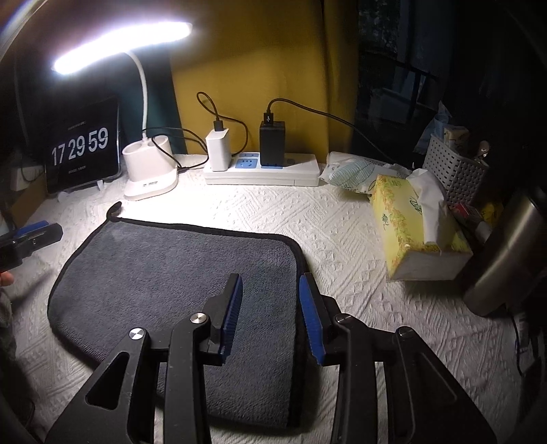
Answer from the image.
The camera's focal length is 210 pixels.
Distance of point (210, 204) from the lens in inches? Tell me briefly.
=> Maybe 11.8 inches.
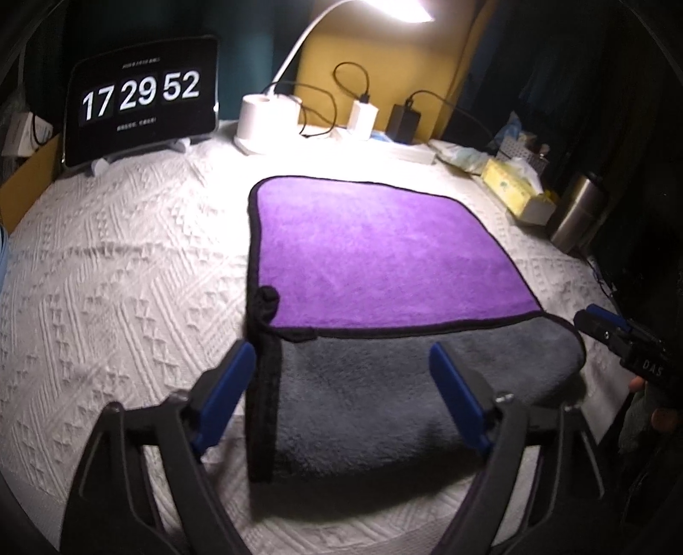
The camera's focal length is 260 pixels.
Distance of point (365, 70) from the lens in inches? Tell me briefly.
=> Maybe 13.3 inches.
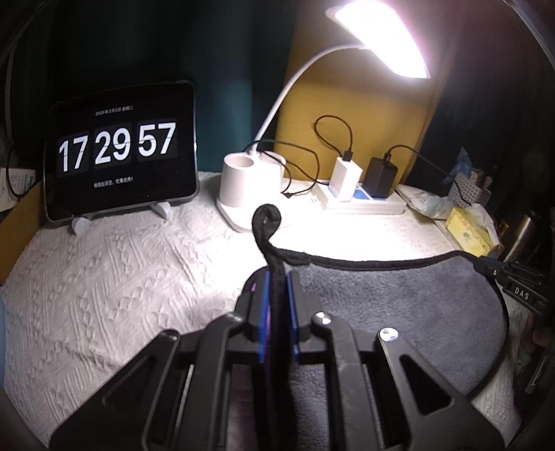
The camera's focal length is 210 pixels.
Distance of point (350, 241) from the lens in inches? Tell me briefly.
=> Maybe 11.4 inches.
